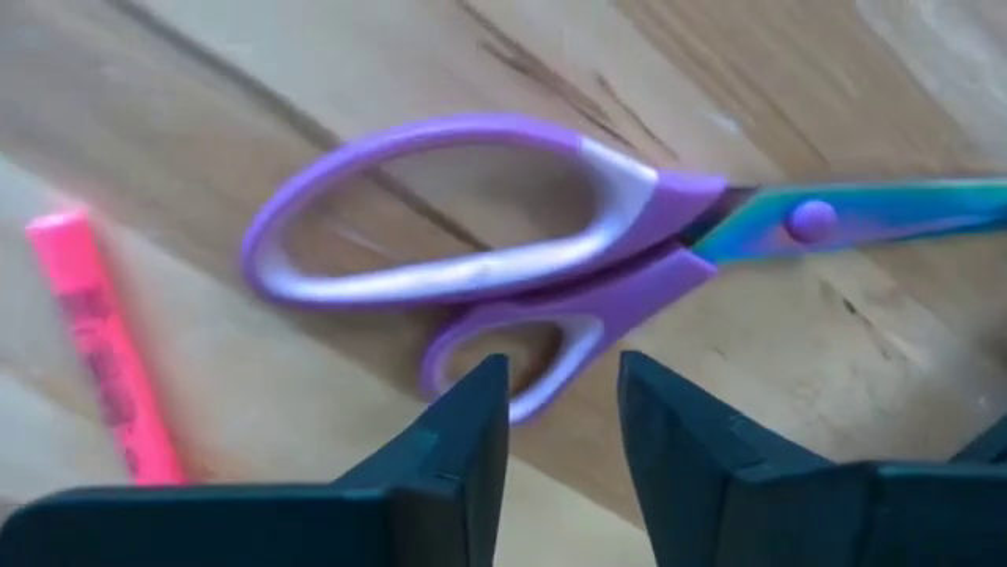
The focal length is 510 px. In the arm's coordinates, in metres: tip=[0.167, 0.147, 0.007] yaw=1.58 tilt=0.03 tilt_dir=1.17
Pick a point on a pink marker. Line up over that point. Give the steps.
Pink marker: at (107, 347)
Where the gripper would land: (553, 332)
Offset right in the image ≈ -0.109 m
Offset up in the image ≈ -0.003 m
Image right, in the arm's axes = (cos(yaw), sin(yaw)) = (cos(1.58), sin(1.58)) = (-0.009, 1.000)
Image up, in the arm's axes = (-sin(yaw), cos(yaw)) = (-1.000, -0.009)
Move = offset right · image right + offset up · image up = -0.109 · (-0.009, 1.000) + (-0.003) · (-1.000, -0.009) = (0.004, -0.109) m
Goal = tip + move = (0.167, 0.147) + (0.004, -0.109) = (0.171, 0.038) m
Length of the move = √(0.004² + (-0.109)²) = 0.109 m
Lined up before the move (within 0.02 m)? 0.109 ≥ 0.02, so no
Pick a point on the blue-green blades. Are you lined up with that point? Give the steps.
Blue-green blades: at (881, 213)
Where the gripper would land: (553, 332)
Offset right in the image ≈ 0.077 m
Offset up in the image ≈ 0.029 m
Image right, in the arm's axes = (cos(yaw), sin(yaw)) = (cos(1.58), sin(1.58)) = (-0.009, 1.000)
Image up, in the arm's axes = (-sin(yaw), cos(yaw)) = (-1.000, -0.009)
Move = offset right · image right + offset up · image up = 0.077 · (-0.009, 1.000) + 0.029 · (-1.000, -0.009) = (-0.030, 0.077) m
Goal = tip + move = (0.167, 0.147) + (-0.030, 0.077) = (0.137, 0.224) m
Length of the move = √((-0.030)² + 0.077²) = 0.083 m
Lined up (within 0.02 m)? 0.083 ≥ 0.02, so no
